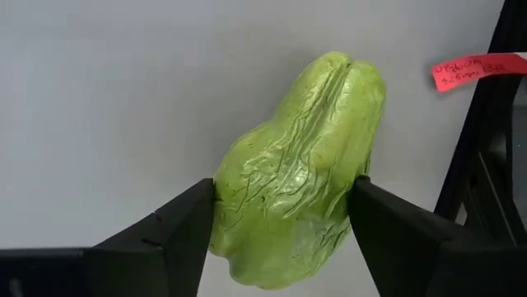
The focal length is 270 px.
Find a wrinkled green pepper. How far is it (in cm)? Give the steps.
Position in the image: (298, 168)
Edge pixels: (228, 149), (351, 186)
Size in the image = √((351 - 228)² + (186 - 149)²) = 128 px
Real size ≈ 5.0 cm
Depth = focal length · real size / size in the image = 270 · 5.0 / 128 = 10.5 cm
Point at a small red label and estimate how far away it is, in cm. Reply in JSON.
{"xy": [479, 68], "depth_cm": 14.2}
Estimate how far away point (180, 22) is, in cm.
14.6
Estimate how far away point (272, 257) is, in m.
0.103
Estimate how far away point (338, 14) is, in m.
0.145
